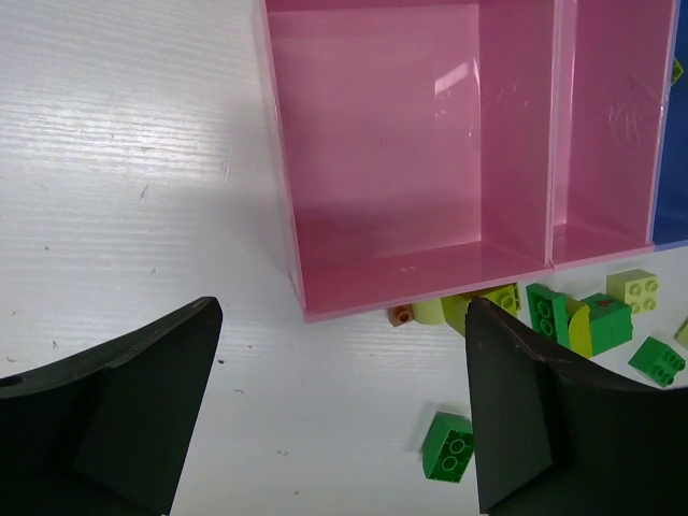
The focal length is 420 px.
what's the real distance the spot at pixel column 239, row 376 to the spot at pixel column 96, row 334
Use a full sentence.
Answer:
The vector from the spot at pixel column 239, row 376 to the spot at pixel column 96, row 334 has a length of 0.095m.
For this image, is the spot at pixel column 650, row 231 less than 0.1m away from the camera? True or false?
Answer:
false
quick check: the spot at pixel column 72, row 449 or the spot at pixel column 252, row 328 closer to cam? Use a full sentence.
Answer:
Of the spot at pixel column 72, row 449 and the spot at pixel column 252, row 328, the one in front from the camera's view is the spot at pixel column 72, row 449.
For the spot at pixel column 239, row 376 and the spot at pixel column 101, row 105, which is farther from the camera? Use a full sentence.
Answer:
Of the spot at pixel column 239, row 376 and the spot at pixel column 101, row 105, the one sitting further away is the spot at pixel column 239, row 376.
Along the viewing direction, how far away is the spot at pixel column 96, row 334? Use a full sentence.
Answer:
As far as I can tell, the spot at pixel column 96, row 334 is 0.265m from the camera.
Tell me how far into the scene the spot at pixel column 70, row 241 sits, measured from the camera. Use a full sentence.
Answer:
The estimated depth of the spot at pixel column 70, row 241 from the camera is 0.248m.
